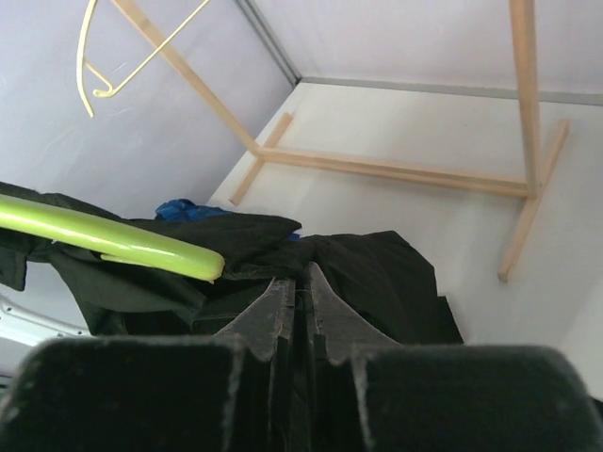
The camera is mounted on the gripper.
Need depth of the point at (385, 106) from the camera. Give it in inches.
31.5 in
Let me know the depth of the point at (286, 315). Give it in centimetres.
9.1 cm
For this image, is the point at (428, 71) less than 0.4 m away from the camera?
no
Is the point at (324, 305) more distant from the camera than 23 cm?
no
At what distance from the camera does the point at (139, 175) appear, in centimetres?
87.7 cm
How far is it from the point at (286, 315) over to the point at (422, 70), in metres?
0.797 m
